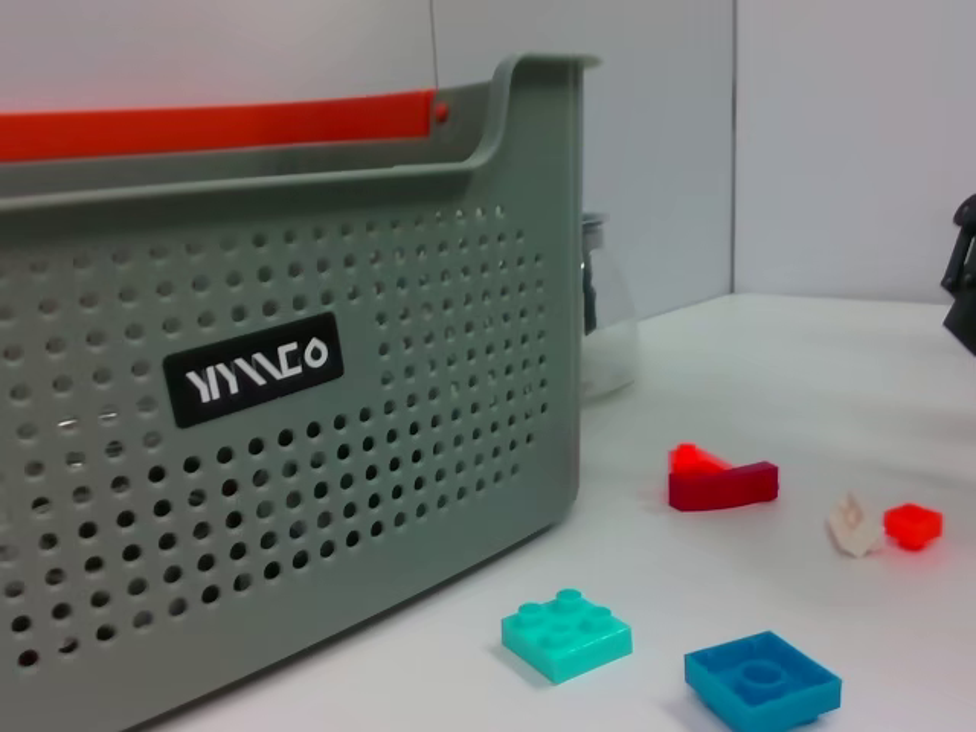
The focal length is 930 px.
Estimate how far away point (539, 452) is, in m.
0.379
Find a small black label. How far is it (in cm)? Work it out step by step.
Pixel: (218, 380)
Opposite edges: (169, 393), (339, 348)
Apparent size = sqrt((339 - 169)^2 + (393 - 348)^2) = 176 px
Real size: about 5.6 cm
Distance from the camera = focal length * real size / apparent size = 930 * 5.6 / 176 = 29.6 cm
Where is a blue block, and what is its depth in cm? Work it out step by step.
Pixel: (757, 682)
Opposite edges: (704, 701), (823, 668)
Apparent size = sqrt((823 - 704)^2 + (701 - 668)^2) = 123 px
Real size: about 3.5 cm
Distance from the camera = focal length * real size / apparent size = 930 * 3.5 / 123 = 26.5 cm
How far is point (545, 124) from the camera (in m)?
0.354
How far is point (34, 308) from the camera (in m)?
0.238
